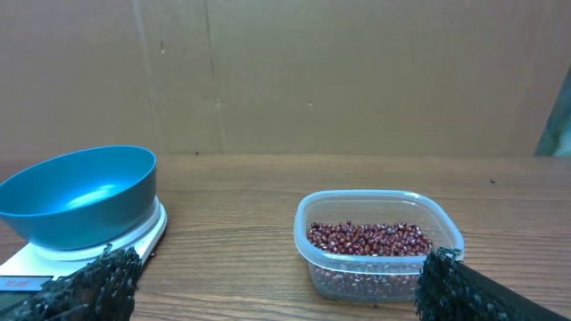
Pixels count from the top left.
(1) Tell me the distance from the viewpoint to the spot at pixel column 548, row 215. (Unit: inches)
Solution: 16.2 in
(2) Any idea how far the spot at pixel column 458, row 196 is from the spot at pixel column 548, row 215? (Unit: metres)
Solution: 0.113 m
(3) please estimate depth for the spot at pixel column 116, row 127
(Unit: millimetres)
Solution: 645 mm
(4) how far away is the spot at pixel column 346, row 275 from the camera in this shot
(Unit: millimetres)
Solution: 264 mm
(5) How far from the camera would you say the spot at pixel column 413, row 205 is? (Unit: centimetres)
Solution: 33.6 cm
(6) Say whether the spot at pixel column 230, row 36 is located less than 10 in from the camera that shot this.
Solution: no
